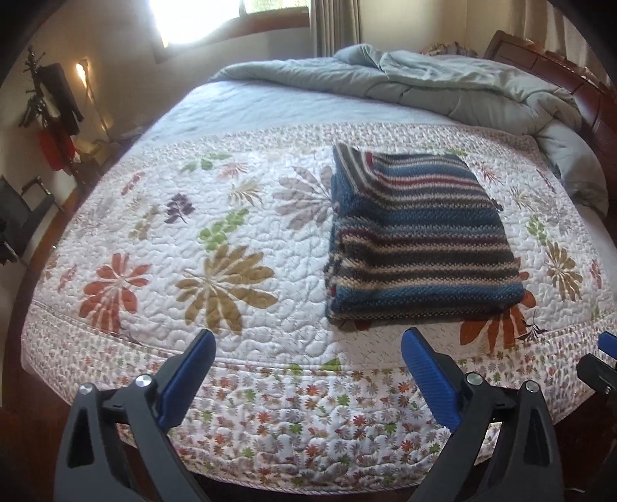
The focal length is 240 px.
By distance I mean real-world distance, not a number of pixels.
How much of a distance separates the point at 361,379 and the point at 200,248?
279 millimetres

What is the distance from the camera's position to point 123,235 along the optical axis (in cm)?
35.1

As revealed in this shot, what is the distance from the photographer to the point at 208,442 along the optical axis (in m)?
0.177

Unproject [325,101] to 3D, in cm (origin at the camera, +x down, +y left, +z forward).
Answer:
(-58.8, -6.3, 71.7)

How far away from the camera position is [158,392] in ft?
0.216

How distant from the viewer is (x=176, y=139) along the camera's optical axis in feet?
2.049

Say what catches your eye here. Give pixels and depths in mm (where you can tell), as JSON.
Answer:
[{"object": "dark chair", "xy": [19, 216]}, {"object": "coat stand", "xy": [51, 103]}, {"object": "wooden headboard", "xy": [577, 77]}, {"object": "striped knit sweater", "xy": [416, 239], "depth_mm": 236}, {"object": "floral quilt", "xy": [231, 239], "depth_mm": 333}, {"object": "rumpled grey comforter", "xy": [442, 84], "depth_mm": 512}]

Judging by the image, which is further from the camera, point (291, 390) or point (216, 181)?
point (216, 181)

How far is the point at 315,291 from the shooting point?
277 millimetres

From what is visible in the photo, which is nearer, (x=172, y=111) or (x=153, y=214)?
(x=153, y=214)

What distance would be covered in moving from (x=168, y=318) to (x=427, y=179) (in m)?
0.385

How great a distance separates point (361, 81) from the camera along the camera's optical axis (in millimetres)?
678

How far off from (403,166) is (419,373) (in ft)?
0.993

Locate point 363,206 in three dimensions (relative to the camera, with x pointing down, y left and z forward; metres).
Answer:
(-0.059, -0.059, 0.242)

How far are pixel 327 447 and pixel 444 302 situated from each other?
7.37 inches

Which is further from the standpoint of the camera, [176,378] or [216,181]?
[216,181]

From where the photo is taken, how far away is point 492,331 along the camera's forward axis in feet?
0.729

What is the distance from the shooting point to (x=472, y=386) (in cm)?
6.1
